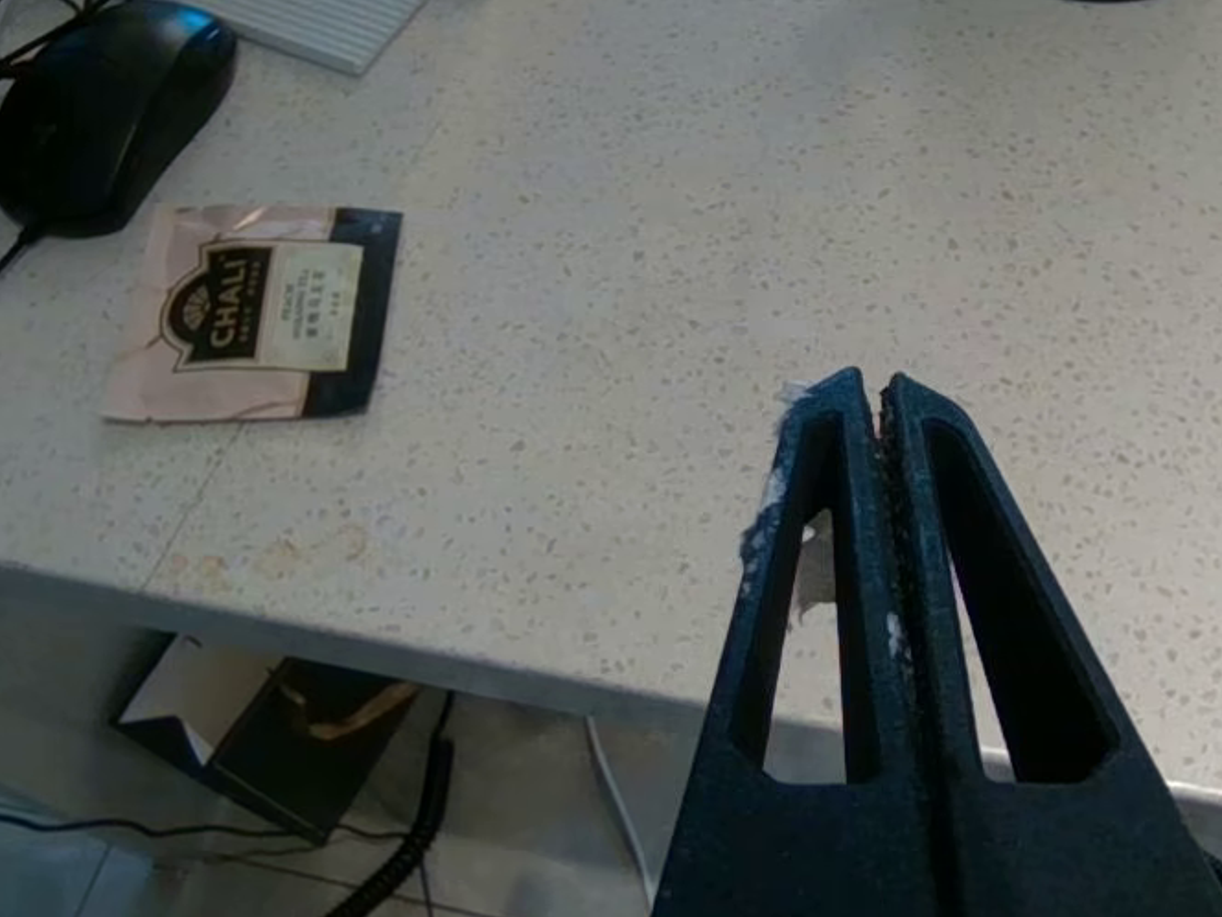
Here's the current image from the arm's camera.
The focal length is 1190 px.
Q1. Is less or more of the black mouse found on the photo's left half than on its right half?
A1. more

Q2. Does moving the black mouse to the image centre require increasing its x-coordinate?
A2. yes

